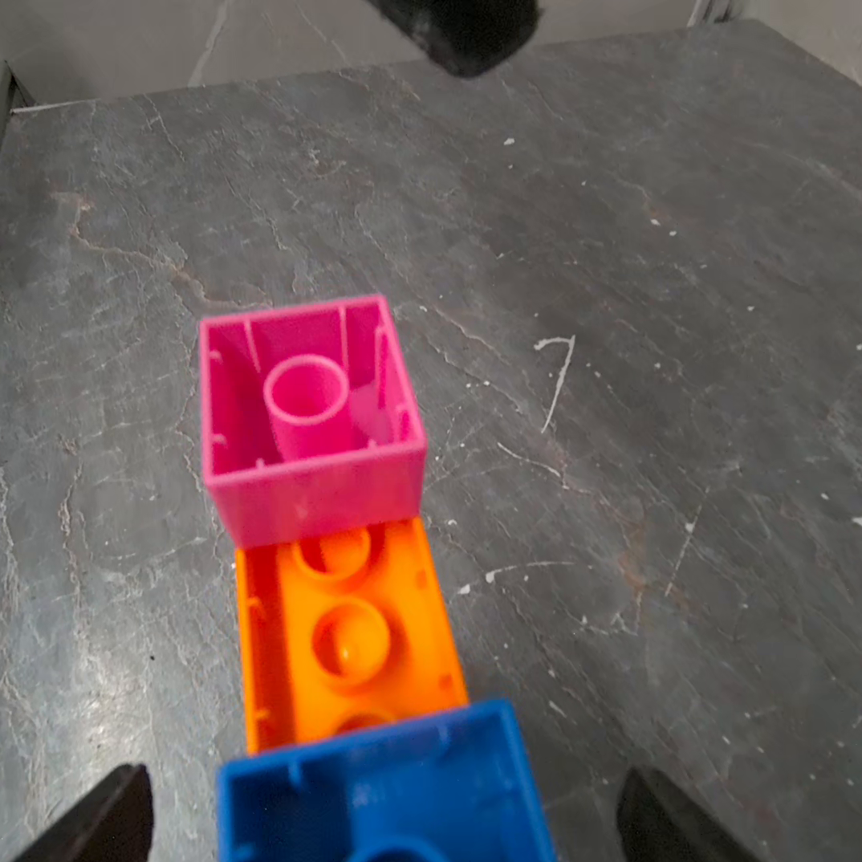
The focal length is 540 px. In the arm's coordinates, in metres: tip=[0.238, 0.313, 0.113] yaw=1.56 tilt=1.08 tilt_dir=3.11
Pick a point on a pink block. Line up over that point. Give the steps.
Pink block: pixel (313, 423)
Going straight down, the gripper lands at: (387, 840)
Gap right in the image ~ -0.015 m
Gap up in the image ~ 0.042 m
Image right, in the arm's axes = (cos(yaw), sin(yaw)) = (cos(1.56), sin(1.56)) = (0.011, 1.000)
Image up, in the arm's axes = (-sin(yaw), cos(yaw)) = (-1.000, 0.011)
Move = gap right * image right + gap up * image up = -0.015 * (0.011, 1.000) + 0.042 * (-1.000, 0.011) = (-0.042, -0.015) m
New position = tip + move = (0.238, 0.313) + (-0.042, -0.015) = (0.196, 0.298) m
Distance to move = sqrt((-0.042)**2 + (-0.015)**2) = 0.045 m
Lined up before moving (within 0.02 m)? 0.045 >= 0.02, so no
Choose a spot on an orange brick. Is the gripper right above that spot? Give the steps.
Orange brick: pixel (351, 660)
Going straight down, the gripper lands at: (387, 840)
Gap right in the image ~ -0.009 m
Gap up in the image ~ 0.015 m
Image right, in the arm's axes = (cos(yaw), sin(yaw)) = (cos(1.56), sin(1.56)) = (0.011, 1.000)
Image up, in the arm's axes = (-sin(yaw), cos(yaw)) = (-1.000, 0.011)
Move = gap right * image right + gap up * image up = -0.009 * (0.011, 1.000) + 0.015 * (-1.000, 0.011) = (-0.015, -0.009) m
New position = tip + move = (0.238, 0.313) + (-0.015, -0.009) = (0.223, 0.304) m
Distance to move = sqrt((-0.015)**2 + (-0.009)**2) = 0.017 m
Lined up (within 0.02 m)? 0.017 < 0.02, so yes
